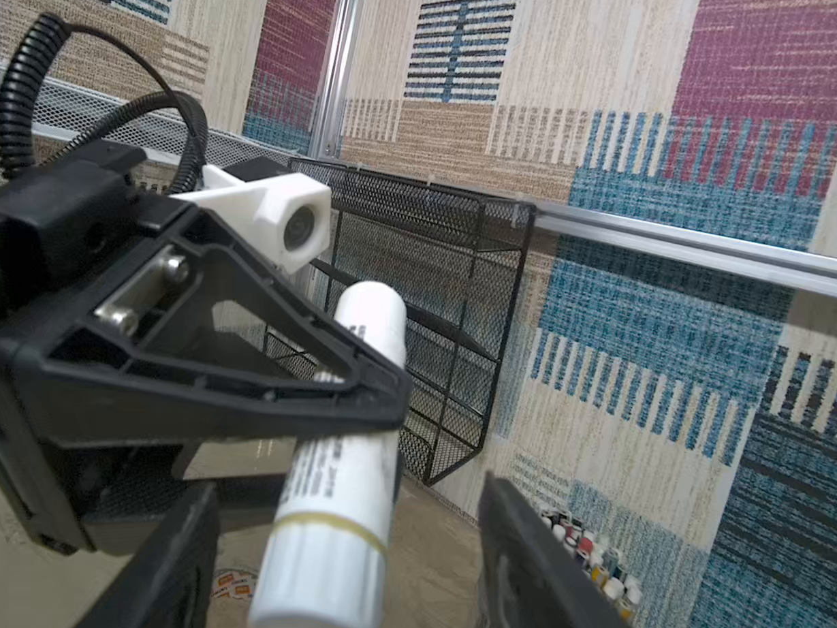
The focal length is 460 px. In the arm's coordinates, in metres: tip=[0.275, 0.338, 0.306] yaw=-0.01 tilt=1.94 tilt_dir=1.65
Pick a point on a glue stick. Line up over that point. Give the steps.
Glue stick: at (325, 525)
Where the gripper would land: (345, 512)
Error right in the image ≈ -0.004 m
Error up in the image ≈ -0.005 m
Image right, in the arm's axes = (cos(yaw), sin(yaw)) = (cos(-0.01), sin(-0.01)) = (1.000, -0.010)
Image up, in the arm's axes = (-sin(yaw), cos(yaw)) = (0.010, 1.000)
Move = error right * image right + error up * image up = -0.004 * (1.000, -0.010) + (-0.005) * (0.010, 1.000) = (-0.004, -0.005) m
Goal = tip + move = (0.275, 0.338) + (-0.004, -0.005) = (0.271, 0.333) m
Distance to move = sqrt((-0.004)^2 + (-0.005)^2) = 0.006 m
Lined up to begin with (within 0.02 m)? 0.006 < 0.02, so yes
